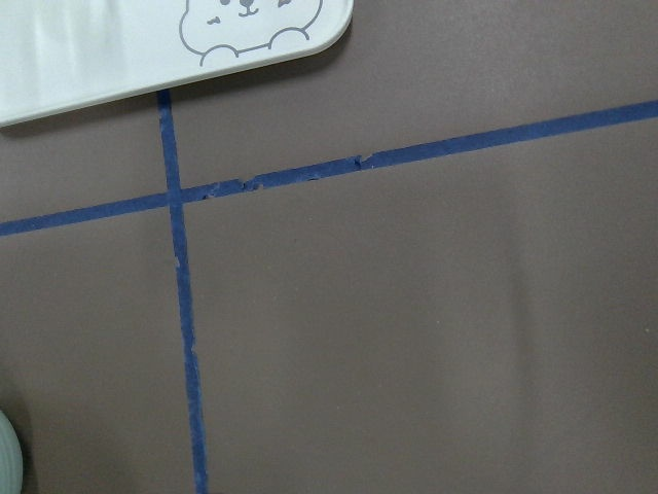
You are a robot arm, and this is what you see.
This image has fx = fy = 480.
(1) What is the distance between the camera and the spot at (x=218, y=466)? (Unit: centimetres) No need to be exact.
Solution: 31 centimetres.
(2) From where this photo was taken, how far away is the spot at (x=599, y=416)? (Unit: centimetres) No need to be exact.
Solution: 27 centimetres.
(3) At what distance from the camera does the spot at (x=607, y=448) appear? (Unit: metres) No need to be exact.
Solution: 0.27 metres.
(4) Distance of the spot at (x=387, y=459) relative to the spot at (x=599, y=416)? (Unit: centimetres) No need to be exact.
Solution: 13 centimetres.
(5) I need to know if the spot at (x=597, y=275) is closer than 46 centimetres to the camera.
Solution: Yes.
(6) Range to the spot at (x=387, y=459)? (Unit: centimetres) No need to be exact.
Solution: 29 centimetres.
